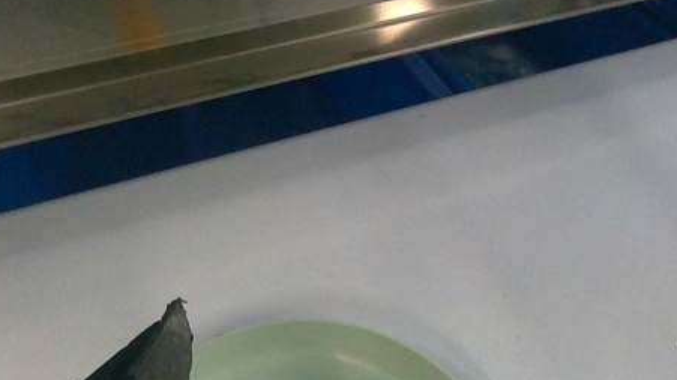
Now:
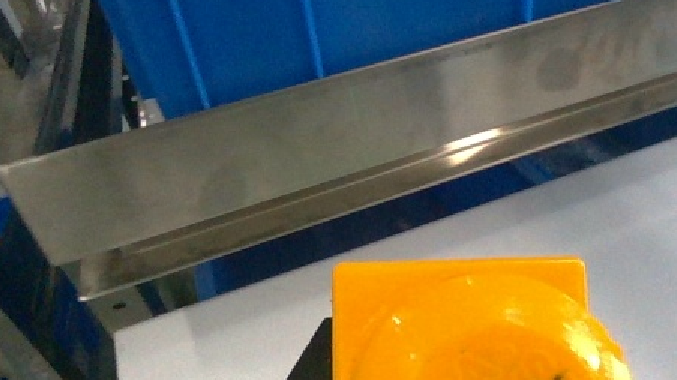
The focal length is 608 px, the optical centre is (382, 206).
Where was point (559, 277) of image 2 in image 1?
moved
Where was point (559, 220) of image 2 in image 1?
[457, 149]
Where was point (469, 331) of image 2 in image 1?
moved
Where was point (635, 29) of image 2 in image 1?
out of view
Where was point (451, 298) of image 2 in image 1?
moved
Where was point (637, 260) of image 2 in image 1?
[548, 210]
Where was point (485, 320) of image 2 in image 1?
moved
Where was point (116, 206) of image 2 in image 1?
out of view
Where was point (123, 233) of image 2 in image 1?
out of view
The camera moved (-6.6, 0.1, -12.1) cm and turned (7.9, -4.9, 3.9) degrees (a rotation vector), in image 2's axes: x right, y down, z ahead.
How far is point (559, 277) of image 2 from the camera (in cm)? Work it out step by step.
In image 1: it moved, so can't triangulate
Depth by eye ~ 7.7 cm
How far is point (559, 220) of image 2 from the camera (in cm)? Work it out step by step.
In image 1: (457, 149)
Lens distortion: small
Corrected for the turn = (457, 149) rotated by (-7.9, 4.9, -3.9) degrees = (509, 226)
Parallax in x = 509 - 559 = -50 px
Pixels from centre = 509 - 382 = 127 px
Depth = (focal length * move right - pixels from centre * move ahead) / parallax = (608 * (-6.6) - 127 * (-12.1)) / (-50) = (-4012.8 - (-1536.7)) / (-50) = -2476.1 / (-50) = 49.5 cm
